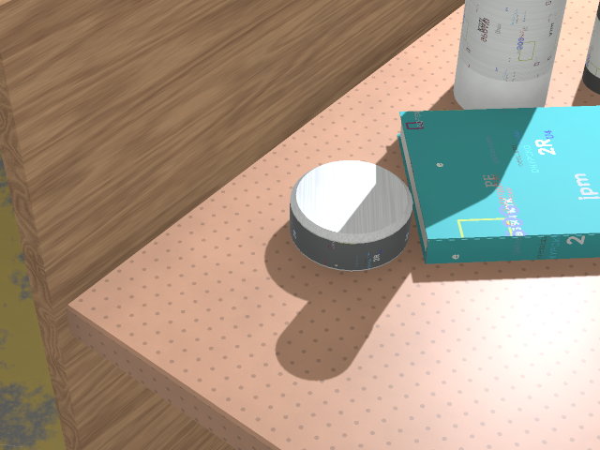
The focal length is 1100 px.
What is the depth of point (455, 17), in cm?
99.3
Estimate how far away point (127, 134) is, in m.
0.698
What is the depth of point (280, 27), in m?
0.784
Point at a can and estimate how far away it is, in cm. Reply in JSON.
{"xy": [351, 216], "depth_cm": 74.3}
